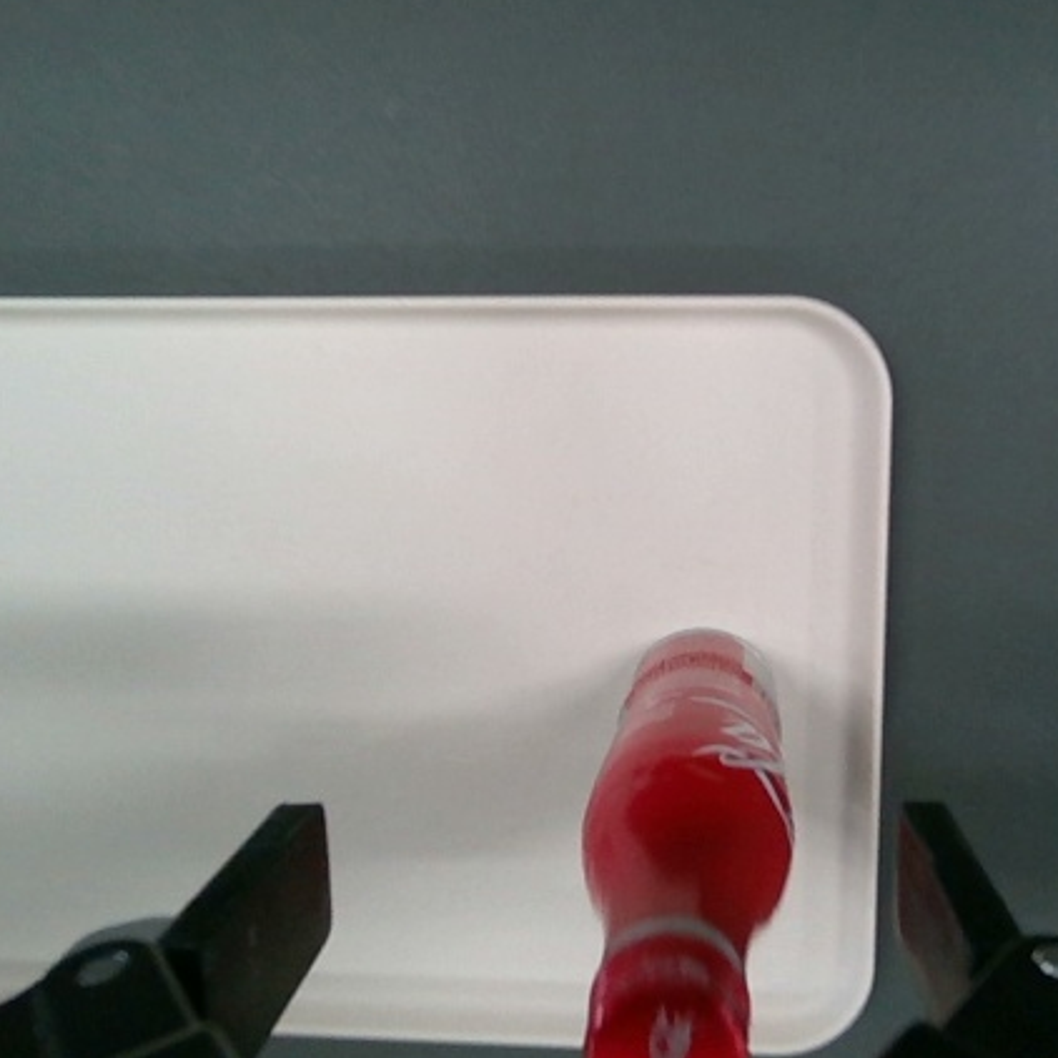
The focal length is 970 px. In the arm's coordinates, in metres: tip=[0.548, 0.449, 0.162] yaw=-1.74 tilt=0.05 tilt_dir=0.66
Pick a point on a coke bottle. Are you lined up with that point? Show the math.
Coke bottle: at (693, 801)
Going straight down, the gripper lands at: (658, 591)
Gap right in the image: about 0.013 m
Gap up in the image: about -0.019 m
Image right, in the arm's axes = (cos(yaw), sin(yaw)) = (cos(-1.74), sin(-1.74)) = (-0.168, -0.986)
Image up, in the arm's axes = (-sin(yaw), cos(yaw)) = (0.986, -0.168)
Move = gap right * image right + gap up * image up = 0.013 * (-0.168, -0.986) + (-0.019) * (0.986, -0.168) = (-0.021, -0.010) m
New position = tip + move = (0.548, 0.449) + (-0.021, -0.010) = (0.527, 0.439) m
Distance to move = sqrt((-0.021)^2 + (-0.010)^2) = 0.023 m
Lined up (within 0.02 m)? 0.023 >= 0.02, so no
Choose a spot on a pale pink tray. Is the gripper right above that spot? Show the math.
Pale pink tray: at (229, 540)
Going straight down, the gripper lands at: (658, 591)
Gap right in the image: about -0.154 m
Gap up in the image: about 0.020 m
Image right, in the arm's axes = (cos(yaw), sin(yaw)) = (cos(-1.74), sin(-1.74)) = (-0.168, -0.986)
Image up, in the arm's axes = (-sin(yaw), cos(yaw)) = (0.986, -0.168)
Move = gap right * image right + gap up * image up = -0.154 * (-0.168, -0.986) + 0.020 * (0.986, -0.168) = (0.046, 0.148) m
New position = tip + move = (0.548, 0.449) + (0.046, 0.148) = (0.594, 0.597) m
Distance to move = sqrt(0.046^2 + 0.148^2) = 0.155 m
Lined up (within 0.02 m)? 0.155 >= 0.02, so no
